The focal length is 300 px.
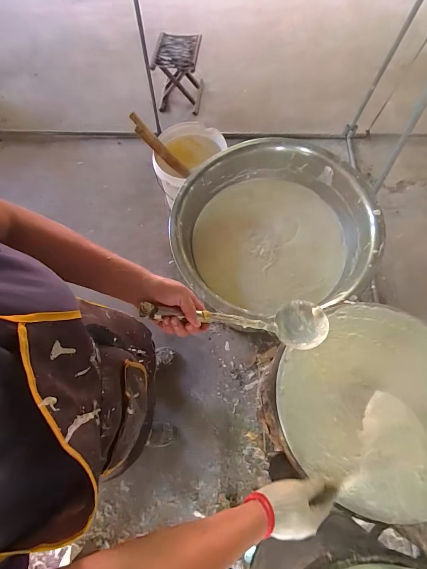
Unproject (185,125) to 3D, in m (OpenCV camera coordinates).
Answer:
(-0.102, -0.573, 1.077)

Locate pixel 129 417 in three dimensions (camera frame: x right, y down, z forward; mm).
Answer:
(-156, 244, 540)

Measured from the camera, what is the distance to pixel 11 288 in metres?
0.250

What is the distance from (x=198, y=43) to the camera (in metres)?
1.802

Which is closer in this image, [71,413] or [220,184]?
[71,413]

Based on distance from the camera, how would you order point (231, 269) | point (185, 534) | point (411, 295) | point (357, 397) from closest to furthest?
point (185, 534) < point (357, 397) < point (231, 269) < point (411, 295)

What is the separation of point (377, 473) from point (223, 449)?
0.877 meters

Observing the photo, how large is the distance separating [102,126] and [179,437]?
1.923 meters

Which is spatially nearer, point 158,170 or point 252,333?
point 158,170

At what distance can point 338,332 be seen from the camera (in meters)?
0.638

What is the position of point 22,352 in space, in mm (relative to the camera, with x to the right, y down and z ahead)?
(-155, 55, 236)

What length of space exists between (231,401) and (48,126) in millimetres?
2274

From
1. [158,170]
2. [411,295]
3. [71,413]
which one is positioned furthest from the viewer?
[411,295]

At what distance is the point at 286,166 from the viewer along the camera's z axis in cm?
95.2

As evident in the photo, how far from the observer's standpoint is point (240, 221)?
0.946m

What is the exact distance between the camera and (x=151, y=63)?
180.5cm

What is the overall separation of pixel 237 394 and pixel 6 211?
121.3 centimetres

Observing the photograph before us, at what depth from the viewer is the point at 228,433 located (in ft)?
4.247

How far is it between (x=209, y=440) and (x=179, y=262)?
2.940 feet

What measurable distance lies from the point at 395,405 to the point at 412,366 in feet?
0.296

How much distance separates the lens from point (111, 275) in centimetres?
42.6

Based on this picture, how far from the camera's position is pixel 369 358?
613mm
